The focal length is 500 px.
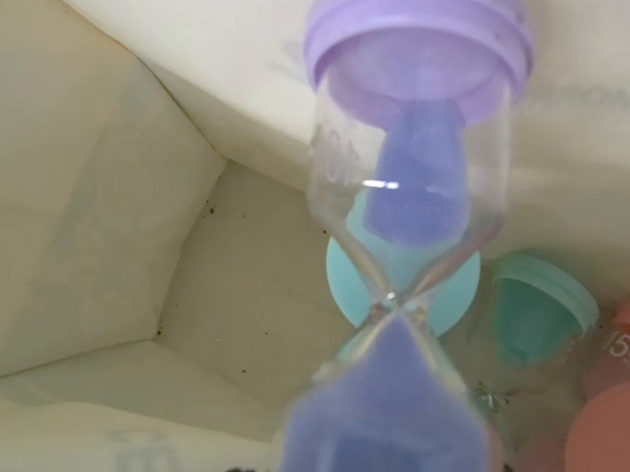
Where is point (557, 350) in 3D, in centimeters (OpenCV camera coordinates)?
(9.8, 4.3, 19.3)

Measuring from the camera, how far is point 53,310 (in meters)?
0.19

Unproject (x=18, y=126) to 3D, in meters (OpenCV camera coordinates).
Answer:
(-0.079, -0.028, 0.143)

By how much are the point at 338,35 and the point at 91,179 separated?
124mm

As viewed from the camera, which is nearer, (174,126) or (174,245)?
(174,126)

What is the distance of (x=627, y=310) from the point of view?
0.19 m

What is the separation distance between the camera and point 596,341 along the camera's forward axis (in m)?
0.21

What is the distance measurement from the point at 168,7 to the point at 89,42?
4.6 cm

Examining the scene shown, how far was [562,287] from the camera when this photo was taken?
0.18 m

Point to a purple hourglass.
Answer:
[405, 196]

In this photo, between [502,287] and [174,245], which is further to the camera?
[174,245]

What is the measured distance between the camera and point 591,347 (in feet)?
0.69

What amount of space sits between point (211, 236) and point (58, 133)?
0.10 metres

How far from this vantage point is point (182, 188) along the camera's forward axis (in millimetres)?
230

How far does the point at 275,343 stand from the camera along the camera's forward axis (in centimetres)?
23.9

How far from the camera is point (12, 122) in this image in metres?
0.14

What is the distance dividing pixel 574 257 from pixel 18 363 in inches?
7.75

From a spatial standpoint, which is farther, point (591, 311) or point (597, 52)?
point (591, 311)
